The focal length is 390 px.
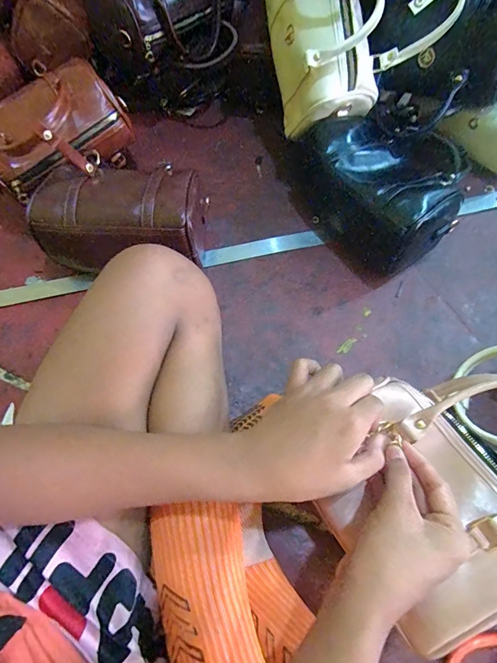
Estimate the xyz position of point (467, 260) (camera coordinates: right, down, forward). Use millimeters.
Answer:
(345, -111, 609)

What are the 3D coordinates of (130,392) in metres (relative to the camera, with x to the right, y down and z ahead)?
(-0.108, 0.055, 0.354)

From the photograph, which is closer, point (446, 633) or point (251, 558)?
point (446, 633)

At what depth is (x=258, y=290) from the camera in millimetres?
592

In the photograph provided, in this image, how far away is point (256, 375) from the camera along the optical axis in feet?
1.74

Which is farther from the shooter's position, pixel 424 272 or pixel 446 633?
pixel 424 272

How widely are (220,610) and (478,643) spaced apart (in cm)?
27.5

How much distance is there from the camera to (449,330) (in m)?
0.56

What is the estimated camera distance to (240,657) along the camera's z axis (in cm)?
33.1

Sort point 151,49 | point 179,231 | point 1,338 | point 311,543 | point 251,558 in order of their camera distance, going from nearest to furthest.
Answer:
point 251,558
point 311,543
point 179,231
point 1,338
point 151,49

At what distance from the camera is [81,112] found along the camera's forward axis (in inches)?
22.28

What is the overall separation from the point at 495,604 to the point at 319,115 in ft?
1.96

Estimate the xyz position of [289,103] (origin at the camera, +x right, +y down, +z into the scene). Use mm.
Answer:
(66, -362, 616)

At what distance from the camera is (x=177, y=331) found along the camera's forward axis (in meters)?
0.37

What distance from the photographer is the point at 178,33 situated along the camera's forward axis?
648 mm

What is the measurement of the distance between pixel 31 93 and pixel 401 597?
2.396 ft

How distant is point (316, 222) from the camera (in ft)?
2.11

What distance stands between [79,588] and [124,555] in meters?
0.04

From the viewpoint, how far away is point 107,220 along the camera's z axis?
1.649 feet

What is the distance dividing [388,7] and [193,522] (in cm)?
70.1

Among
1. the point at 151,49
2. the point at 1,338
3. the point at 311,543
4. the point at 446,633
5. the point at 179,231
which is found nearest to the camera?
the point at 446,633

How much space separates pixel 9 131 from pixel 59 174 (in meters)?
0.11

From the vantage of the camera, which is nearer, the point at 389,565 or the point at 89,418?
the point at 389,565
